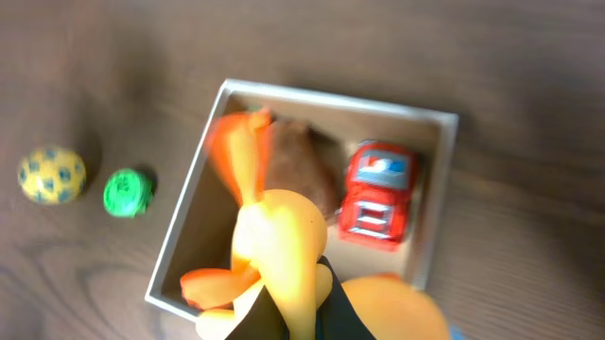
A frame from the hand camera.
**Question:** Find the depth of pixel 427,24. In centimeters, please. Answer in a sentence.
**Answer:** Along the camera's viewing axis, pixel 427,24 is 34.0 cm out.

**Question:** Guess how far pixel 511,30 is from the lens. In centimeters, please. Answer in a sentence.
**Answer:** Along the camera's viewing axis, pixel 511,30 is 31.6 cm out.

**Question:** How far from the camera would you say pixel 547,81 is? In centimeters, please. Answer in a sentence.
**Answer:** Looking through the camera, pixel 547,81 is about 29.6 cm away.

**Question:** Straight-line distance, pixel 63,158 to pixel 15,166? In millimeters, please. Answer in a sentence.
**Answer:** The actual distance between pixel 63,158 and pixel 15,166 is close to 135 mm.

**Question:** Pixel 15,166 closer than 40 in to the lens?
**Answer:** Yes

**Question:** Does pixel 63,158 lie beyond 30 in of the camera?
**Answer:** No

